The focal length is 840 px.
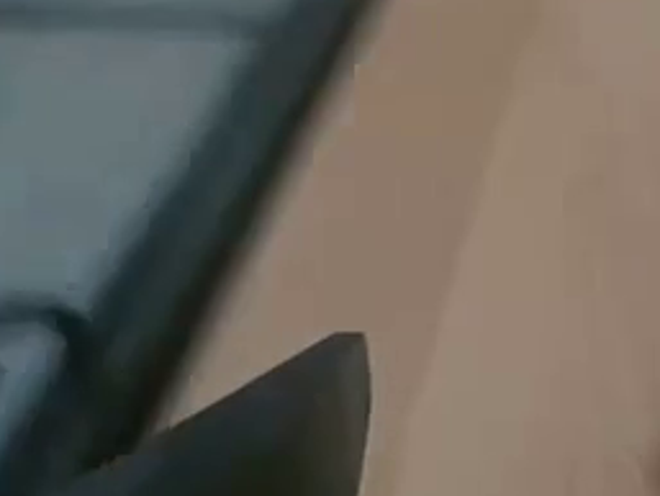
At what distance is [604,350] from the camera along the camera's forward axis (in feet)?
0.525

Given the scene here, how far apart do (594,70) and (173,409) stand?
0.140 metres

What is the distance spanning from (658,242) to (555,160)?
37 millimetres

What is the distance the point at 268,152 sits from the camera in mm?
232

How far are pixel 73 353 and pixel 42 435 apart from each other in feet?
0.068

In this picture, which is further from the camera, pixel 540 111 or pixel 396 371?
pixel 540 111

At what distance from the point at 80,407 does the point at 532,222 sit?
0.104 metres

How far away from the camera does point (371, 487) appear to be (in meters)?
0.154

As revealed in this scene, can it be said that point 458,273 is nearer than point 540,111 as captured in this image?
Yes

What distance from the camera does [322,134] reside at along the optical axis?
231 millimetres

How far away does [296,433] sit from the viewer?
0.089 meters

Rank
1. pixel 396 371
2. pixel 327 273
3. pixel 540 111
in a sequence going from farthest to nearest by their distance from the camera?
pixel 540 111 → pixel 327 273 → pixel 396 371

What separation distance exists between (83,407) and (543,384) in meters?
0.093

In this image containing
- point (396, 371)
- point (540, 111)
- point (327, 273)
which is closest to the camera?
point (396, 371)

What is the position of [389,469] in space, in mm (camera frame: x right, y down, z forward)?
(11, 41, 155)

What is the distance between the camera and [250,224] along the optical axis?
21.3cm

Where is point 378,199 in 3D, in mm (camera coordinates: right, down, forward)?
(13, -12, 207)

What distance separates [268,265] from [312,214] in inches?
0.71

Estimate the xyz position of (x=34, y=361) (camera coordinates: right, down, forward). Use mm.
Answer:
(-61, 24, 194)

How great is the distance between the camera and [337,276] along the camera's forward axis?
19.3 centimetres

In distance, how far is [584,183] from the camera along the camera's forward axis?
0.193 meters

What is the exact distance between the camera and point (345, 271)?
0.194 m

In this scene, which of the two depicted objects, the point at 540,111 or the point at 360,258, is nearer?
the point at 360,258
